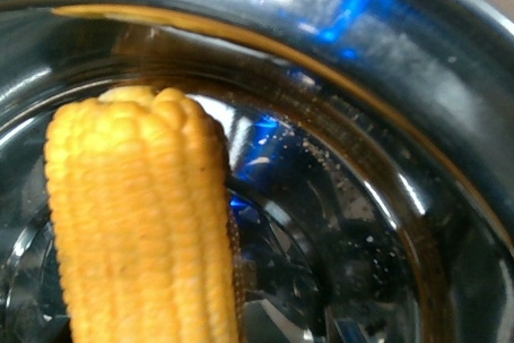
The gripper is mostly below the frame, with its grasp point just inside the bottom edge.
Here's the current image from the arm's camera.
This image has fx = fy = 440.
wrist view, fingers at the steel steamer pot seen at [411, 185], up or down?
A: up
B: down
A
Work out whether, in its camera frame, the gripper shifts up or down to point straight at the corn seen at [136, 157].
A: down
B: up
B
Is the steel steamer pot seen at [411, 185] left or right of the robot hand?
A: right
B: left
A
